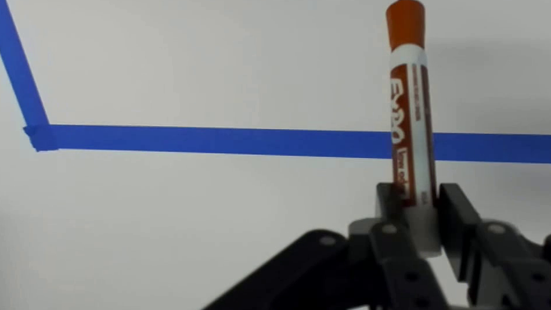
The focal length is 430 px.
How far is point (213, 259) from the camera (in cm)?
42.5
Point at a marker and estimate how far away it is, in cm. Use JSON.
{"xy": [414, 169], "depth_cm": 17.2}
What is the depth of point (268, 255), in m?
0.412
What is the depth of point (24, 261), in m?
0.469
